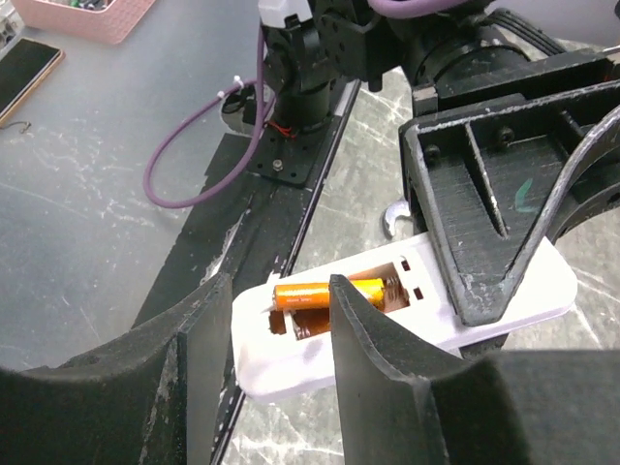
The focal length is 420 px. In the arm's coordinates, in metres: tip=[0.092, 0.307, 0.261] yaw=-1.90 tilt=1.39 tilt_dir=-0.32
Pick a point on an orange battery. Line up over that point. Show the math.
Orange battery: pixel (305, 295)
Spot straight below the gripper: (280, 299)
Gap right in the picture ≈ 0.009 m
Gap up in the picture ≈ 0.001 m
Picture right, in the arm's axes = (cos(yaw), sin(yaw)) = (cos(-1.90), sin(-1.90)) = (-0.323, -0.946)
Picture up, in the arm's axes = (-sin(yaw), cos(yaw)) = (0.946, -0.323)
Move = gap right × picture right + gap up × picture up = 0.009 × (-0.323, -0.946) + 0.001 × (0.946, -0.323) = (-0.002, -0.009) m
Goal = tip + move = (0.092, 0.307) + (-0.002, -0.009) = (0.090, 0.298) m
Distance to move = √((-0.002)² + (-0.009)²) = 0.009 m
Already lined up (within 0.02 m)? 0.009 < 0.02, so yes
